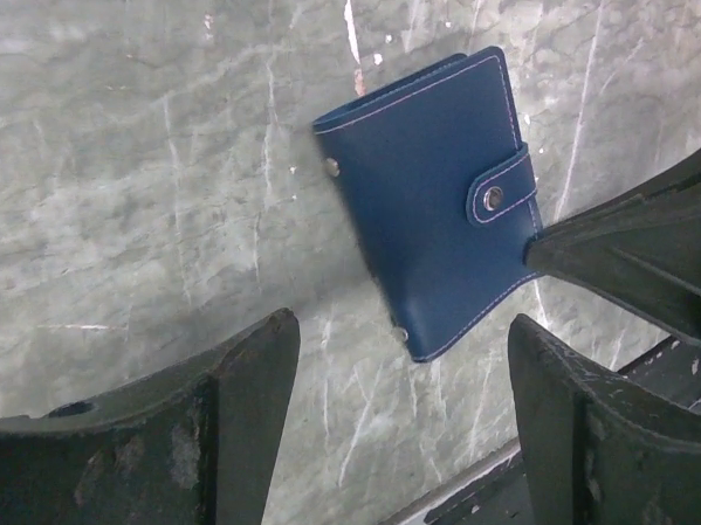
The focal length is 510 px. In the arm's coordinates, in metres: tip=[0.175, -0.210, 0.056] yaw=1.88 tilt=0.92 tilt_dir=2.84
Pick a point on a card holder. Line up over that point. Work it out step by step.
Card holder: at (425, 146)
Going straight down, the gripper lands at: (325, 287)
Error right in the picture ≈ 0.030 m
Error up in the picture ≈ 0.051 m
Picture right, in the arm's axes = (cos(yaw), sin(yaw)) = (cos(1.88), sin(1.88)) = (-0.304, 0.953)
Picture up, in the arm's axes = (-sin(yaw), cos(yaw)) = (-0.953, -0.304)
Move = error right * picture right + error up * picture up = 0.030 * (-0.304, 0.953) + 0.051 * (-0.953, -0.304) = (-0.058, 0.013) m
Target = tip + move = (0.175, -0.210) + (-0.058, 0.013) = (0.117, -0.197) m
Length of the move = sqrt((-0.058)^2 + 0.013^2) = 0.059 m
Lined up to begin with (within 0.02 m)? 0.059 >= 0.02, so no
